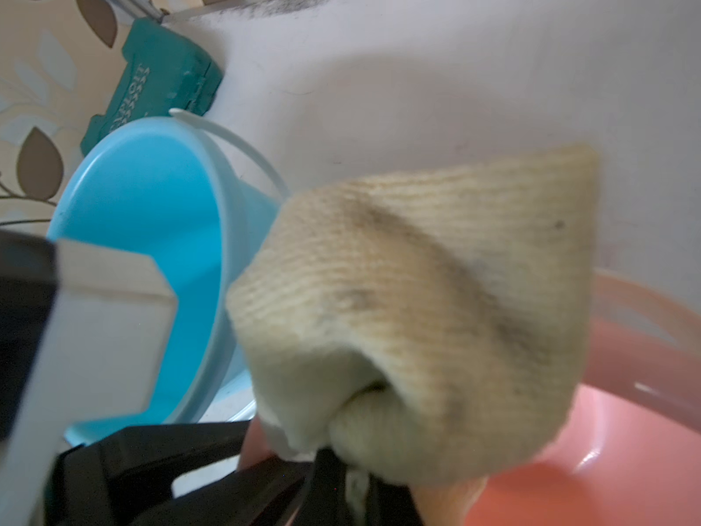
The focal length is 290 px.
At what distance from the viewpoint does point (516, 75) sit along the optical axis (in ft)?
0.936

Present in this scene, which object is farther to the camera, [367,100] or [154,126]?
[367,100]

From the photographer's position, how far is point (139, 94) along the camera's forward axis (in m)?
0.471

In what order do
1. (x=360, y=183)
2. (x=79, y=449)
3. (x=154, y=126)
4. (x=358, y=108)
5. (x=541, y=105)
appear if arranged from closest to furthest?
(x=360, y=183) → (x=79, y=449) → (x=154, y=126) → (x=541, y=105) → (x=358, y=108)

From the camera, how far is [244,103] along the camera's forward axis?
43.0 centimetres

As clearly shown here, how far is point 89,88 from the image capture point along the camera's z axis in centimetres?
53.8

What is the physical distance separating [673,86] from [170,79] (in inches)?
22.99

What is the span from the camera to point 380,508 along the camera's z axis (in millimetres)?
69

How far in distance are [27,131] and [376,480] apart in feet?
2.363

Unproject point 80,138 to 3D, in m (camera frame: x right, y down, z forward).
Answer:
(-0.496, -0.214, 0.544)

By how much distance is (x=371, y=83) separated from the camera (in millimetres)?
350

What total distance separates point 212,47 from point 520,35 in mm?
453

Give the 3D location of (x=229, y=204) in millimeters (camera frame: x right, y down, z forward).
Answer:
(-69, -31, 170)

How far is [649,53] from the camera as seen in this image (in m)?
0.244

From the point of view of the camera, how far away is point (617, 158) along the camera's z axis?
0.803 feet

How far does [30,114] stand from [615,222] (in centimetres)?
80.4
